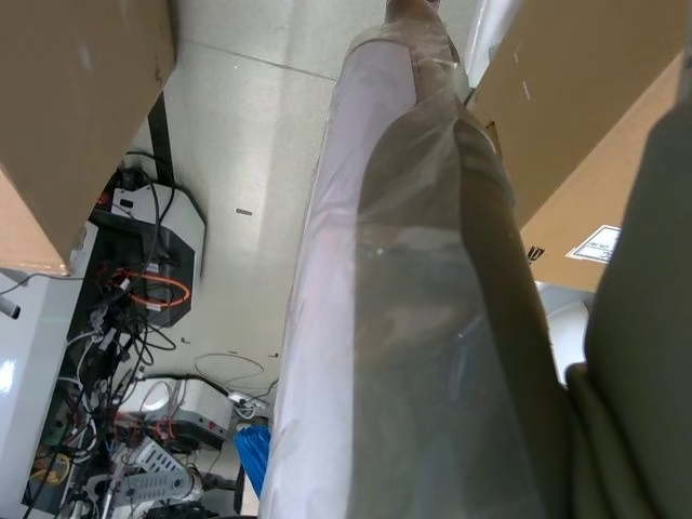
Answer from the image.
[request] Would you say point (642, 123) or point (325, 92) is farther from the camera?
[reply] point (325, 92)
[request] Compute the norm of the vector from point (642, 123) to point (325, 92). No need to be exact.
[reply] around 0.64 metres
